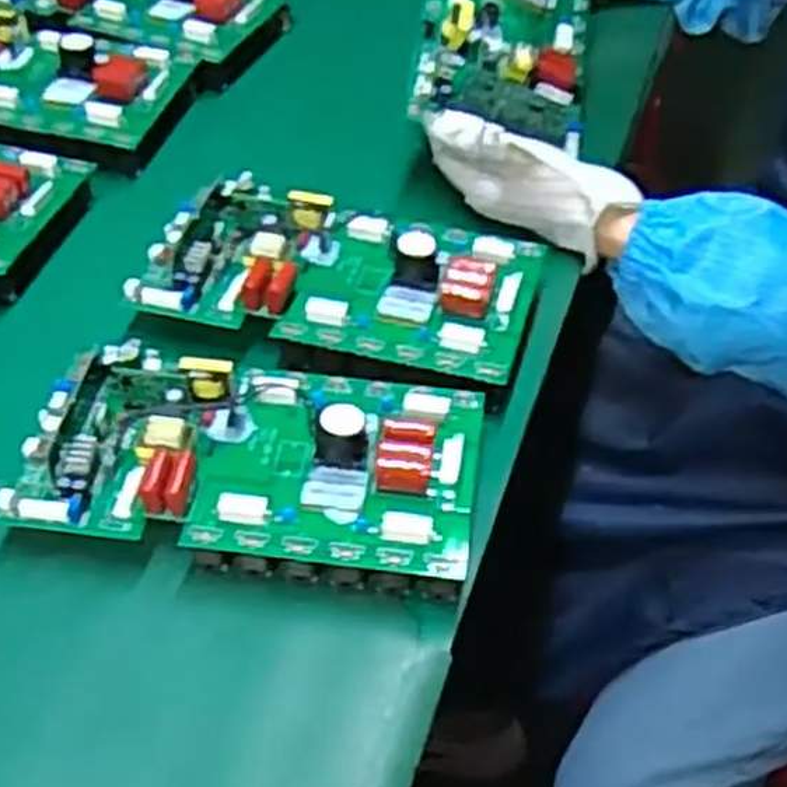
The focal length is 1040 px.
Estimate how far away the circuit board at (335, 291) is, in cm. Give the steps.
Endpoints: (152, 244), (527, 326)
Actual size ≈ 22.6 cm
Apparent size = √((527 − 152)² + (326 − 244)²) = 384 px
Depth = focal length × actual size ÷ apparent size = 1040 × 22.6 ÷ 384 = 61.2 cm
